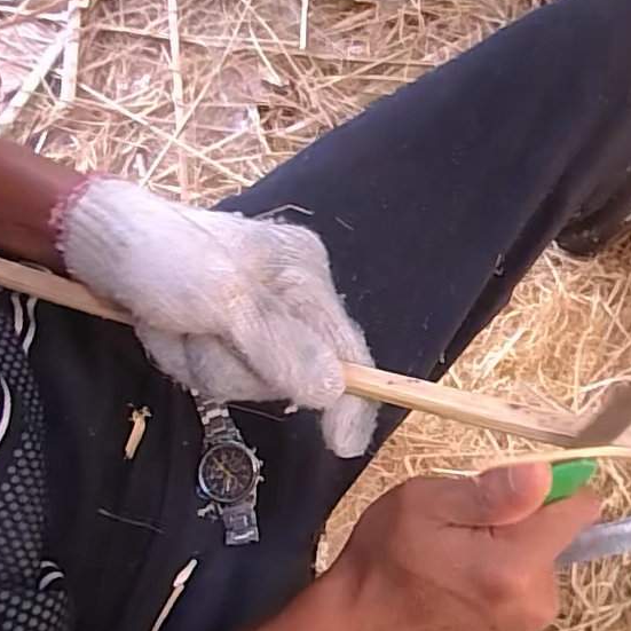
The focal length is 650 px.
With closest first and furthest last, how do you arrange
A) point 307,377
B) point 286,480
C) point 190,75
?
1. point 307,377
2. point 286,480
3. point 190,75

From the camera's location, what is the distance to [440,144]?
1.189 ft

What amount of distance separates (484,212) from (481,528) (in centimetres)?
17.8

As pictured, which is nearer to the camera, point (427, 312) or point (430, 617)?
point (430, 617)

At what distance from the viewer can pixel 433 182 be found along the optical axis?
14.31 inches

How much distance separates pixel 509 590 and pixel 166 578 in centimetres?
23.0

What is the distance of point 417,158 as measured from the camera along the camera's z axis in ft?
1.204

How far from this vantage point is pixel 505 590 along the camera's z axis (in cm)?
24.3

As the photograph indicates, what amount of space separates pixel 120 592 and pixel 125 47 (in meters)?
0.747

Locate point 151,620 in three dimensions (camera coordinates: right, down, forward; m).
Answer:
(-0.097, 0.182, 0.389)

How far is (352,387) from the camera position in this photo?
260mm

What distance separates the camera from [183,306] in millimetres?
252

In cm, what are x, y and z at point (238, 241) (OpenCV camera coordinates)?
(-3.1, -3.0, 26.4)

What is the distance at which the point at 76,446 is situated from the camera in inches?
13.93

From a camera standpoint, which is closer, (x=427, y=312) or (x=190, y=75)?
(x=427, y=312)

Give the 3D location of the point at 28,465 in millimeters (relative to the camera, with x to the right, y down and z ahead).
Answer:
(-142, 74, 323)

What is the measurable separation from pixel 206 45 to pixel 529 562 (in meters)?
0.813

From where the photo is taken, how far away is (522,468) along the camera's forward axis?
227mm

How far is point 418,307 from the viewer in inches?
14.94

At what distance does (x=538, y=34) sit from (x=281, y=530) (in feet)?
1.068

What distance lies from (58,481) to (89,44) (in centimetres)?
72.1

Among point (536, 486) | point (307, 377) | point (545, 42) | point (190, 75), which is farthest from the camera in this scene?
point (190, 75)

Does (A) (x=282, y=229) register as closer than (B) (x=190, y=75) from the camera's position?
Yes
